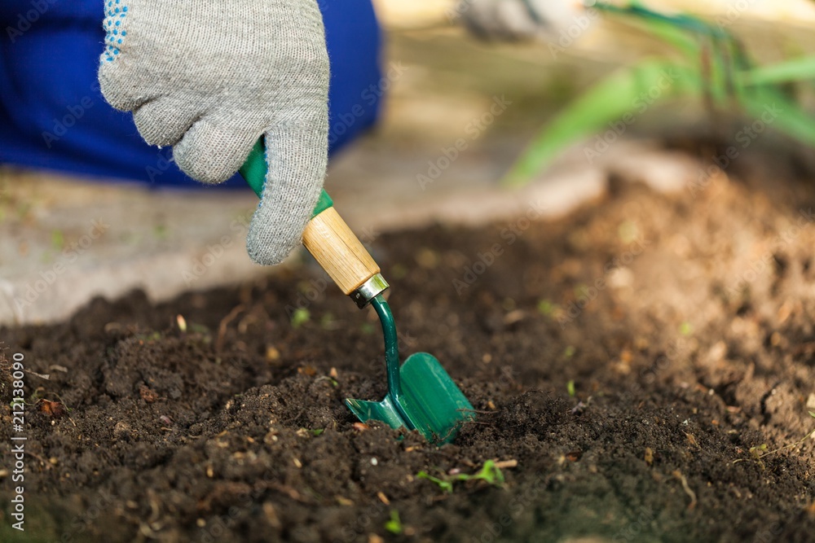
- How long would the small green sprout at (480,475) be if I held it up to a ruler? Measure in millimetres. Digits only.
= 31
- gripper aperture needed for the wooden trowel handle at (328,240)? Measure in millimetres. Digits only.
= 18
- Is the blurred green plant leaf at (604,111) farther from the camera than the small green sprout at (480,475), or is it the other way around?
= blurred green plant leaf
